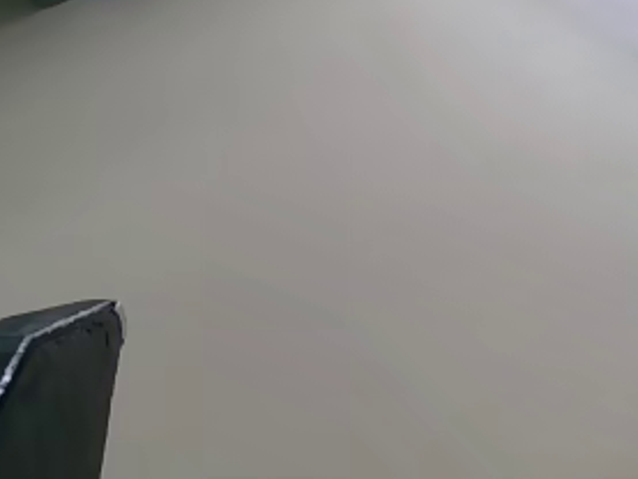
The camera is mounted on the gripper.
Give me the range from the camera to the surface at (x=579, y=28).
approximately 31.2 cm
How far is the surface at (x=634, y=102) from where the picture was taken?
approximately 28.5 cm
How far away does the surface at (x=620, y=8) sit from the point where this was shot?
approximately 32.1 cm
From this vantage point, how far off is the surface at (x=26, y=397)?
approximately 7.2 cm
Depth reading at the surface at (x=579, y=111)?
approximately 28.2 cm
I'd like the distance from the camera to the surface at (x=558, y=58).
approximately 30.1 cm
